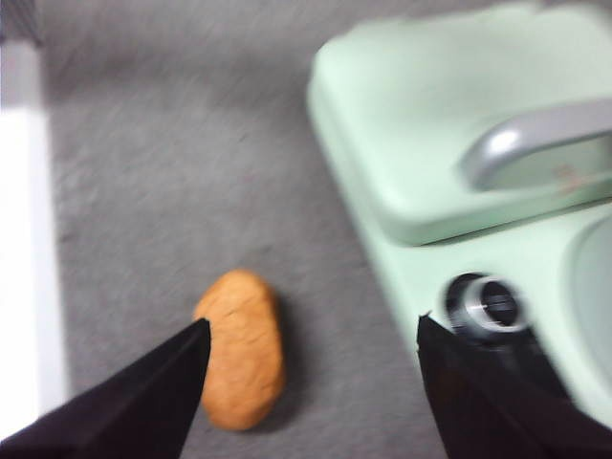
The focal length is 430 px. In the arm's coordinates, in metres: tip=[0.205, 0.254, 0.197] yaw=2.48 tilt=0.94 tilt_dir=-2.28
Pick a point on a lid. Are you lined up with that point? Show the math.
Lid: at (472, 117)
Going straight down, the gripper lands at: (295, 426)
Error right in the picture ≈ 0.107 m
Error up in the picture ≈ 0.171 m
Picture right, in the arm's axes = (cos(yaw), sin(yaw)) = (cos(2.48), sin(2.48)) = (-0.789, 0.614)
Picture up, in the arm's axes = (-sin(yaw), cos(yaw)) = (-0.614, -0.789)
Move = error right × picture right + error up × picture up = 0.107 × (-0.789, 0.614) + 0.171 × (-0.614, -0.789) = (-0.189, -0.069) m
New position = tip + move = (0.205, 0.254) + (-0.189, -0.069) = (0.016, 0.185) m
Distance to move = √((-0.189)² + (-0.069)²) = 0.201 m
Lined up (within 0.02 m)? 0.201 ≥ 0.02, so no
